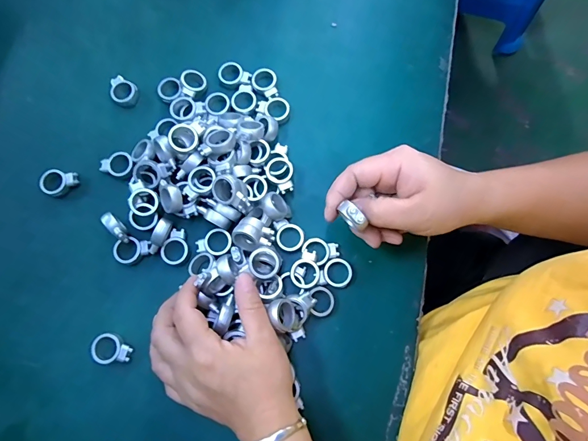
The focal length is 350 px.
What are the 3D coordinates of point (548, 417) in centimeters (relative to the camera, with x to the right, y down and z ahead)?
(12.6, 9.7, 17.3)

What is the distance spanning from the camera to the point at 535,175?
271 millimetres

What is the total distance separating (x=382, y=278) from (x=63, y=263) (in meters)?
0.302

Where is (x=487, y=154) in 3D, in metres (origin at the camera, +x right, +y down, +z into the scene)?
(0.619, -0.212, 1.134)

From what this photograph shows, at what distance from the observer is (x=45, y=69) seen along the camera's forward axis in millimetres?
400

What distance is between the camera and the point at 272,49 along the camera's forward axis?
0.379 metres

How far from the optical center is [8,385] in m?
0.314

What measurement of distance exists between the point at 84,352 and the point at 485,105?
1.284m

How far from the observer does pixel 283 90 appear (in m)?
0.371

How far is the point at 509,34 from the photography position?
1121 mm

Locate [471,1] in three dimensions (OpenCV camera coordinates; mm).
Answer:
(525, -649, 1056)

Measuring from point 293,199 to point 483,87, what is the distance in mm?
1114

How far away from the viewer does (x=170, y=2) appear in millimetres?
405

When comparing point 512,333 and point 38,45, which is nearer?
point 512,333

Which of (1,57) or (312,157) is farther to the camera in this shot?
(1,57)

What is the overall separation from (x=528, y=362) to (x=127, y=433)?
0.315 meters

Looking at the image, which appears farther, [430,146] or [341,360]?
[430,146]

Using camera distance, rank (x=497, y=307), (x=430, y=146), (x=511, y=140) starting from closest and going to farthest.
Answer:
(x=497, y=307) → (x=430, y=146) → (x=511, y=140)

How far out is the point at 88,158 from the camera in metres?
0.360

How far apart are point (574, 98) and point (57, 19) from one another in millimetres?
1404

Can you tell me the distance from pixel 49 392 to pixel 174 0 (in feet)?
1.378

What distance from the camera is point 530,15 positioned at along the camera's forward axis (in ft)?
3.556

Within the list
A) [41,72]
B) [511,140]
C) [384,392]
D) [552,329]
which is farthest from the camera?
[511,140]
